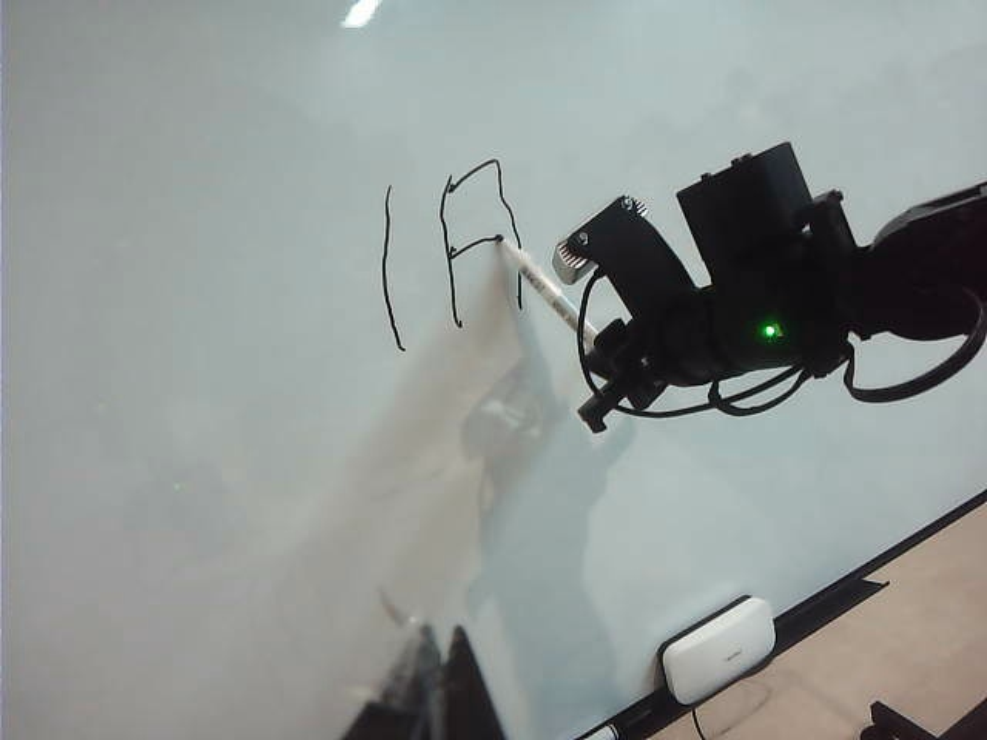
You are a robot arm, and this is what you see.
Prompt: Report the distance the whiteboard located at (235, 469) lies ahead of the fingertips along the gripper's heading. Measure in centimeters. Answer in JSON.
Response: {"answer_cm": 32.9}

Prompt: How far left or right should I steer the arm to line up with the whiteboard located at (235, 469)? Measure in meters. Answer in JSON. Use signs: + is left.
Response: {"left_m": 0.183}

